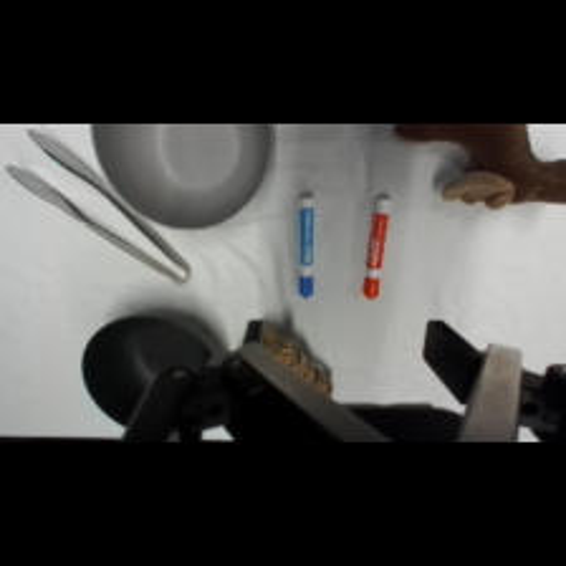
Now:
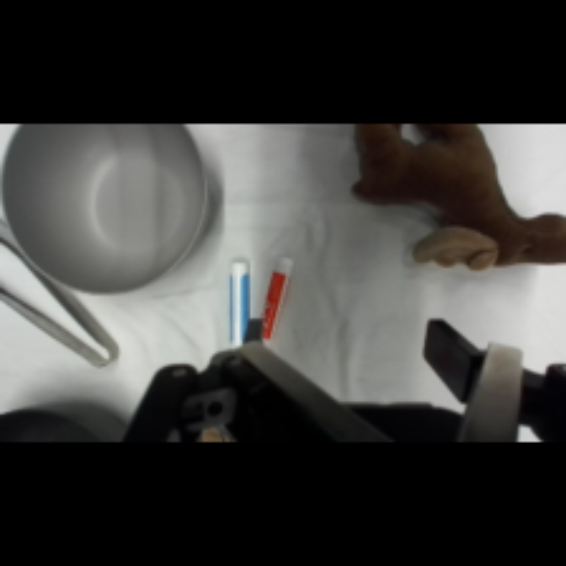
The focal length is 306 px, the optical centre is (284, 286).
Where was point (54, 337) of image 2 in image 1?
[139, 260]
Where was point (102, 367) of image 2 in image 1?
[181, 284]
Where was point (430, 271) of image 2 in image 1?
[455, 207]
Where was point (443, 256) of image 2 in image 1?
[467, 196]
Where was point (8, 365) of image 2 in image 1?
[104, 281]
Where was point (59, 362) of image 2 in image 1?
[145, 280]
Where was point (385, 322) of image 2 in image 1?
[409, 248]
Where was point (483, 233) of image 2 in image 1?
[505, 176]
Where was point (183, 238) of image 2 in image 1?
[241, 176]
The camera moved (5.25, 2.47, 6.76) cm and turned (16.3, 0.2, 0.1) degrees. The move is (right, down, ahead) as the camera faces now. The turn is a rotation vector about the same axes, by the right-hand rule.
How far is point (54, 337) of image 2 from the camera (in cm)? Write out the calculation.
Match in image 1: (139, 260)
Lens distortion: small
With the camera's turn undone = (139, 260) rotated by (-16.3, -0.2, -0.1) degrees = (135, 348)
Parallax in x = 135 - 54 = 81 px
Pixels from centre = 135 - 284 = -149 px
Depth = (focal length * move right - pixels from centre * move ahead) / parallax = (306 * 5.25 - (-149) * 6.76) / 81 = (1606.5 - (-1007.24)) / 81 = 2613.74 / 81 = 32.3 cm
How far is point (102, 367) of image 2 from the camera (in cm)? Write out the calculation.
Match in image 1: (181, 284)
Lens distortion: small
With the camera's turn undone = (181, 284) rotated by (-16.3, -0.2, -0.1) degrees = (176, 374)
Parallax in x = 176 - 102 = 74 px
Pixels from centre = 176 - 284 = -108 px
Depth = (focal length * move right - pixels from centre * move ahead) / parallax = (306 * 5.25 - (-108) * 6.76) / 74 = (1606.5 - (-730.08)) / 74 = 2336.58 / 74 = 31.6 cm
